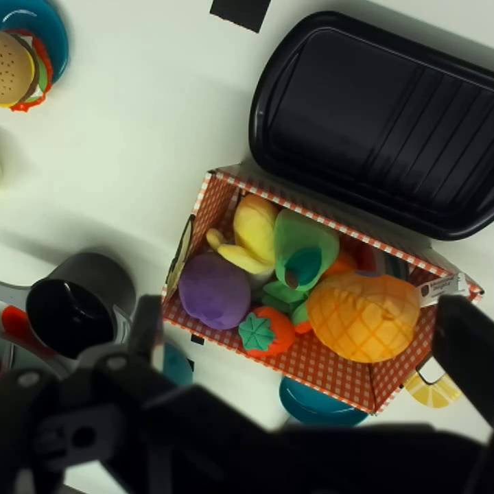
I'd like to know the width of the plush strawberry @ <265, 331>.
52 millimetres
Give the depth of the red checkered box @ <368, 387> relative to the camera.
537 millimetres
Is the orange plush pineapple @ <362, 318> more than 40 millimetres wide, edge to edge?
Yes
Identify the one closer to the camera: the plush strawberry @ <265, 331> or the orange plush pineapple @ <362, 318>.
The orange plush pineapple
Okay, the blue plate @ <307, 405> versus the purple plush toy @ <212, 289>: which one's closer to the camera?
The purple plush toy
